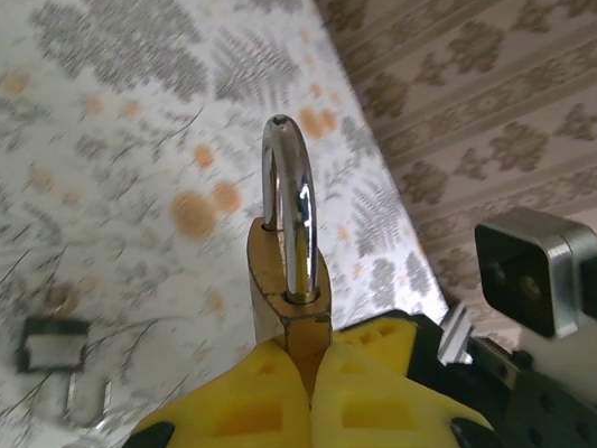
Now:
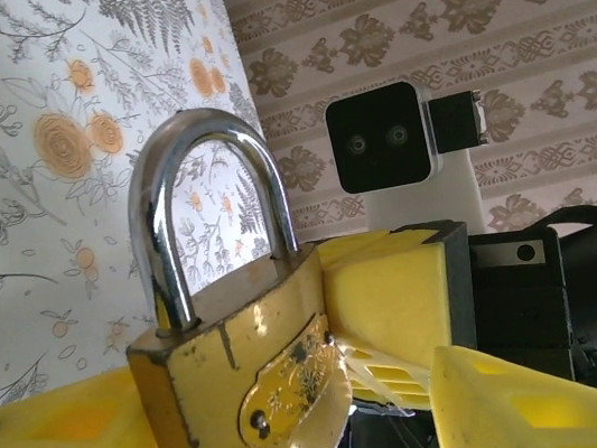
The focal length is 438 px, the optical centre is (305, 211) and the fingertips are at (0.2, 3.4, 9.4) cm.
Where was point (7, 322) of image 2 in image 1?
[161, 352]
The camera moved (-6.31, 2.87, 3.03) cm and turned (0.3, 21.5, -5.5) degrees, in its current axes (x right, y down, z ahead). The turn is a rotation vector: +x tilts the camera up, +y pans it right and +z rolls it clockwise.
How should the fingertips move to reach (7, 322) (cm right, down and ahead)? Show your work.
Same point in image 1: (161, 352)
Lens distortion: small
Corrected for the turn = (161, 352) rotated by (-0.3, -21.5, 5.5) degrees = (-77, 362)
Parallax in x = -77 − 7 = -84 px
Pixels from centre = -77 − 305 = -382 px
Depth = (focal length × move right − pixels from centre × move ahead) ÷ parallax = (438 × (-6.31) − (-382) × 3.03) ÷ (-84) = (-2763.78 − (-1157.46)) ÷ (-84) = -1606.32 ÷ (-84) = 19.1 cm
Right of the camera ≈ -13.2 cm
Down from the camera ≈ 4.9 cm
Offset = (right, down, depth) − fingertips = (-13.2, 4.9, 19.1) − (0.2, 3.4, 9.4) = (-13.4, 1.5, 9.7) cm
Between the fingers? no
